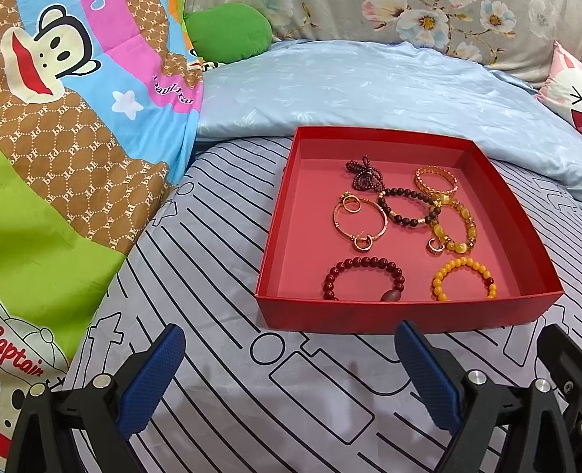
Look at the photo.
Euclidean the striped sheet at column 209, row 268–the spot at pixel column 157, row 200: 0.163 meters
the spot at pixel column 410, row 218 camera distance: 0.255 meters
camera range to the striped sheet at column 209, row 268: 0.234 meters
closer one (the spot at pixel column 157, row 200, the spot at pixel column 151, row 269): the spot at pixel column 151, row 269
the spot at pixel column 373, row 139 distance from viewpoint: 0.308 meters
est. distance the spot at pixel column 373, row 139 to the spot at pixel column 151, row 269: 0.293 meters
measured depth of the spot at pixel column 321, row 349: 0.177 meters
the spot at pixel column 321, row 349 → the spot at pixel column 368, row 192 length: 0.180 meters
